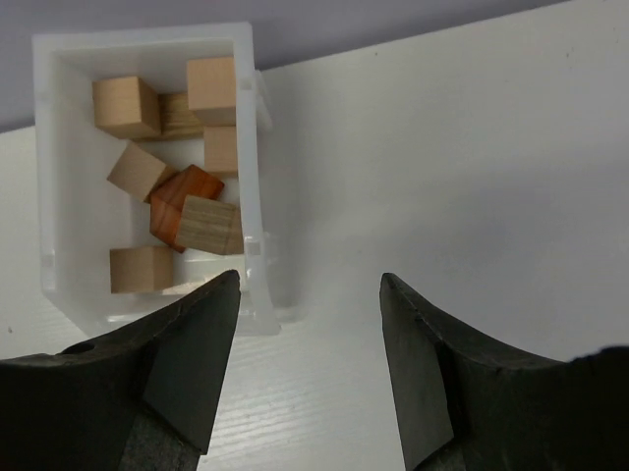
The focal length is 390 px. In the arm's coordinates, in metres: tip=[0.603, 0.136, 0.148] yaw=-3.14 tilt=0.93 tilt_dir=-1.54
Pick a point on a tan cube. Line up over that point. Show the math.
Tan cube: pixel (125, 102)
Where the gripper would land: (323, 269)
Offset right in the picture ≈ -0.121 m
Offset up in the picture ≈ 0.105 m
Picture right, in the arm's axes = (cos(yaw), sin(yaw)) = (cos(-3.14), sin(-3.14)) = (-1.000, -0.002)
Picture up, in the arm's axes = (-sin(yaw), cos(yaw)) = (0.002, -1.000)
Move = offset right * picture right + offset up * picture up = -0.121 * (-1.000, -0.002) + 0.105 * (0.002, -1.000) = (0.121, -0.105) m
Goal = tip + move = (0.603, 0.136) + (0.121, -0.105) = (0.724, 0.031) m
Length of the move = sqrt(0.121^2 + (-0.105)^2) = 0.160 m
Lined up to begin with (within 0.02 m)? 0.160 >= 0.02, so no
